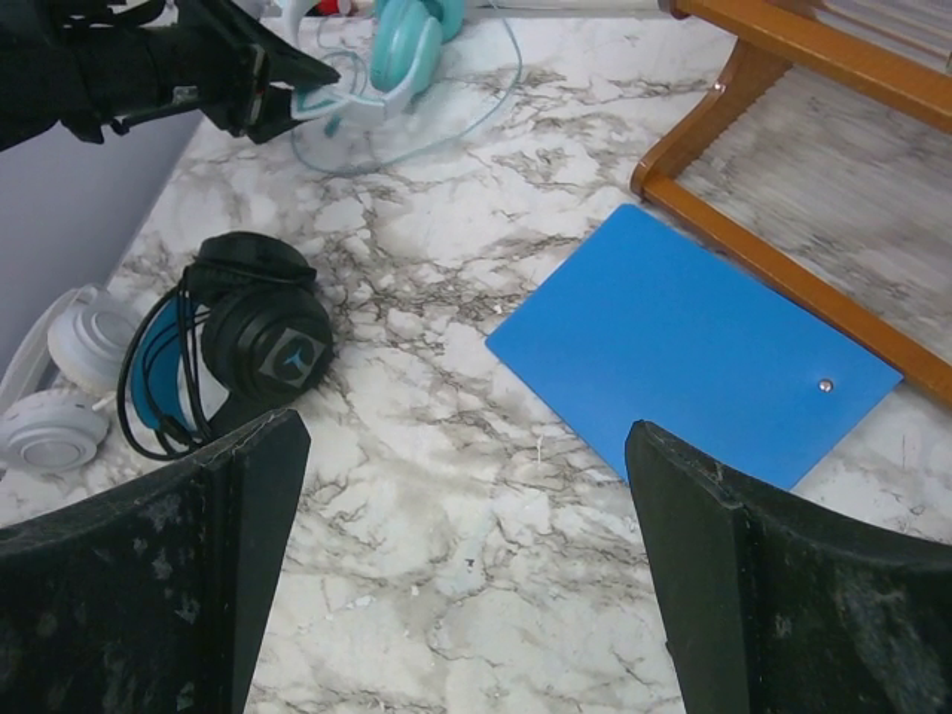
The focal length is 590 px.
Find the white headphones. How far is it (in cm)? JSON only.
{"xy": [54, 430], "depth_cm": 51.2}
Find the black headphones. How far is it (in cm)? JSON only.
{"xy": [246, 289], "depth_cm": 44.4}
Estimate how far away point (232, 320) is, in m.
0.430
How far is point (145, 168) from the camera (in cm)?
69.9
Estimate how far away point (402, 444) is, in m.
0.461
